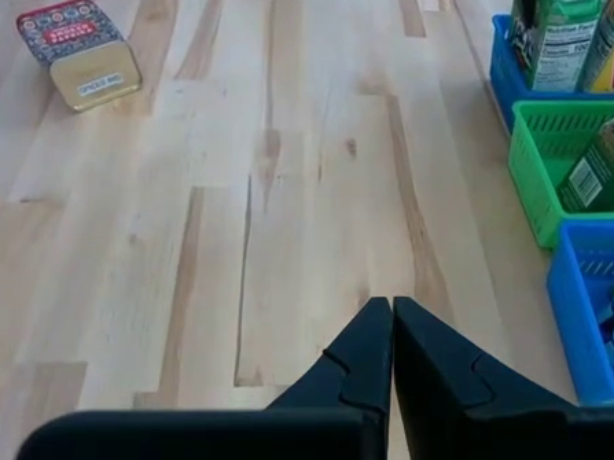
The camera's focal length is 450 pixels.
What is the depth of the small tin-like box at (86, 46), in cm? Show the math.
True size ≈ 6.8 cm
Opposite edges: (49, 71), (116, 27)
Size in pixels = √((116 - 49)² + (71 - 27)²) = 80 px
Distance from the camera = focal length · true size / size in pixels = 450 · 6.8 / 80 = 38.2 cm
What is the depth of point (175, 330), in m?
0.283
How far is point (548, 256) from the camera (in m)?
0.337
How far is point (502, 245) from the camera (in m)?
0.340
